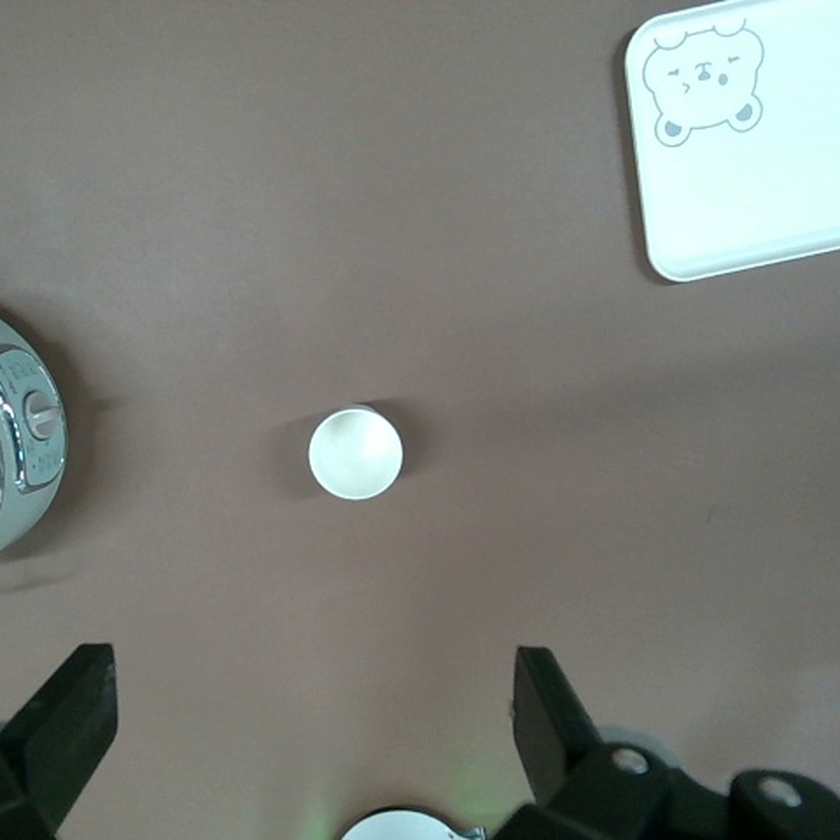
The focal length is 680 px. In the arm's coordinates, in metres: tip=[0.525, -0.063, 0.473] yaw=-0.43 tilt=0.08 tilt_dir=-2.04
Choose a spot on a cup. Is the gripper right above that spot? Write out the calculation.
Cup: pixel (357, 445)
Spot straight below the gripper: (346, 417)
Offset right in the picture ~ 0.010 m
Offset up in the picture ~ -0.023 m
Picture right, in the arm's axes = (cos(yaw), sin(yaw)) = (cos(-0.43), sin(-0.43)) = (0.909, -0.417)
Picture up, in the arm's axes = (-sin(yaw), cos(yaw)) = (0.417, 0.909)
Move = offset right * picture right + offset up * picture up = 0.010 * (0.909, -0.417) + (-0.023) * (0.417, 0.909) = (-0.001, -0.025) m
New position = tip + move = (0.525, -0.063) + (-0.001, -0.025) = (0.524, -0.088) m
Length of the move = sqrt((-0.001)**2 + (-0.025)**2) = 0.025 m
Lined up (within 0.02 m)? 0.025 >= 0.02, so no
